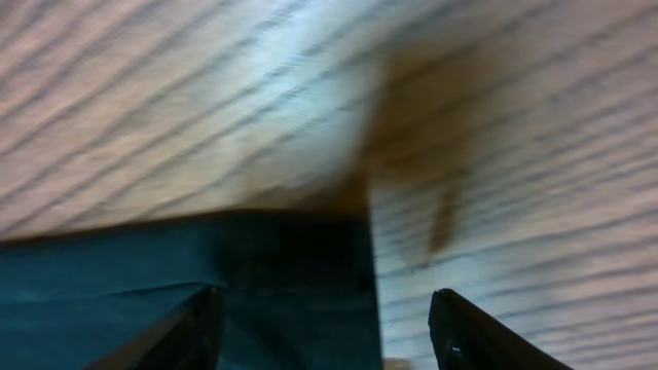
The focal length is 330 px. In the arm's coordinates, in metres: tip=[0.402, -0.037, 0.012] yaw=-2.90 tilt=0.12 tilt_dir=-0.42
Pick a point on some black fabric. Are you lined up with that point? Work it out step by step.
Black fabric: at (95, 284)
Going straight down, the gripper lands at: (330, 269)
Gap right in the image ≈ -0.090 m
Gap up in the image ≈ -0.015 m
Image right, in the arm's axes = (cos(yaw), sin(yaw)) = (cos(-2.90), sin(-2.90)) = (-0.971, -0.239)
Image up, in the arm's axes = (-sin(yaw), cos(yaw)) = (0.239, -0.971)
Move = gap right · image right + gap up · image up = -0.090 · (-0.971, -0.239) + (-0.015) · (0.239, -0.971) = (0.084, 0.036) m
Goal = tip + move = (0.402, -0.037) + (0.084, 0.036) = (0.486, -0.001) m
Distance to move = √(0.084² + 0.036²) = 0.091 m
Lined up (within 0.02 m)? 0.091 ≥ 0.02, so no
